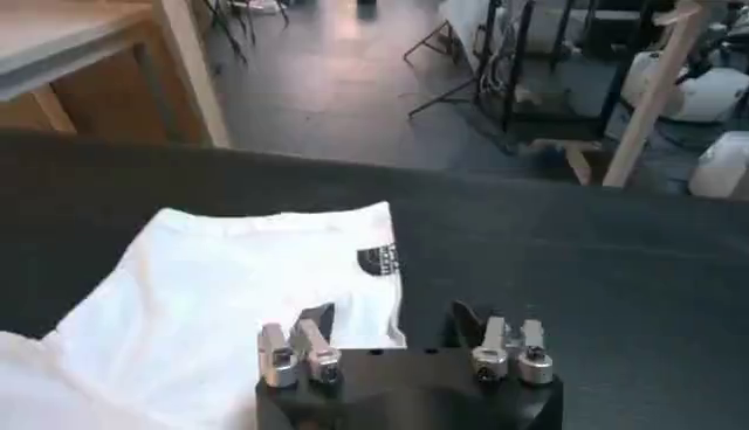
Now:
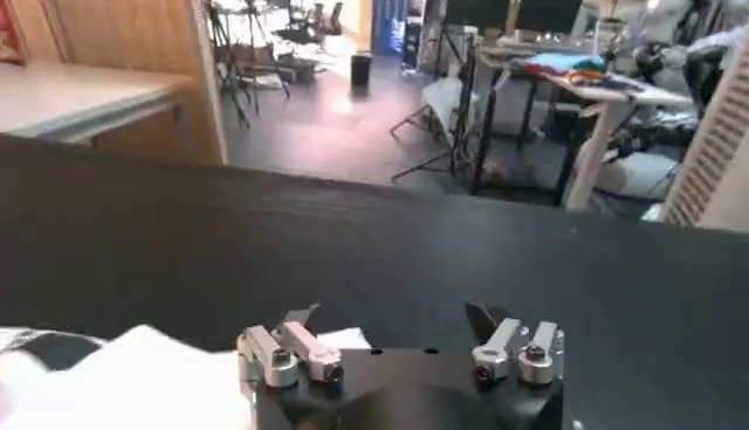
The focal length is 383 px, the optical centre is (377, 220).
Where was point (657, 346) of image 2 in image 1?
out of view
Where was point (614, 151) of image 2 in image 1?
[686, 68]
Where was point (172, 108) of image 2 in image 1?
[131, 47]
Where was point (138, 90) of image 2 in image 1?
[78, 27]
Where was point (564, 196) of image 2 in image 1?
[607, 126]
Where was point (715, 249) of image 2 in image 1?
out of view
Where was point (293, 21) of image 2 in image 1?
out of view
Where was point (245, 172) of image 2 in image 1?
[197, 158]
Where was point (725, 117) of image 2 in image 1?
out of view
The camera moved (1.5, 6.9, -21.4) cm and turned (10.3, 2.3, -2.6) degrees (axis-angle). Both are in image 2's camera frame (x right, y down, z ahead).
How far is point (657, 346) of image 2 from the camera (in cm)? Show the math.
In image 1: out of view, so can't triangulate
Depth ≈ 31.5 cm
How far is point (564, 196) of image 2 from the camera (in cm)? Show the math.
In image 1: (607, 126)
Lens distortion: small
With the camera's turn undone = (607, 126) rotated by (-10.3, -2.3, 2.6) degrees = (584, 208)
Shift in x = 584 - 564 = 20 px
Pixels from centre = 584 - 377 = 207 px
Depth = (focal length * move right - pixels from centre * move ahead) / shift = (383 * 1.5 - 207 * (-21.4)) / 20 = (574.5 - (-4429.8)) / 20 = 5004.3 / 20 = 250.2 cm
